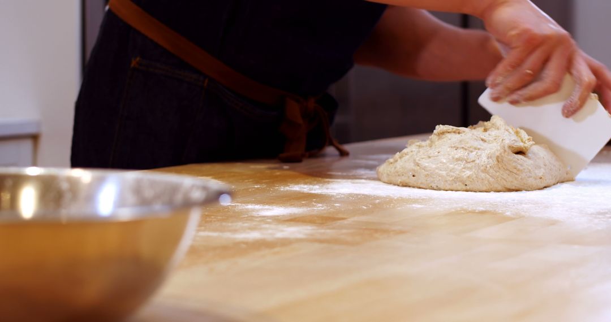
Operator: Estimate the actual length of the raw bread dough. Answer in m. Return JSON.
Robot: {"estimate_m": 0.26}
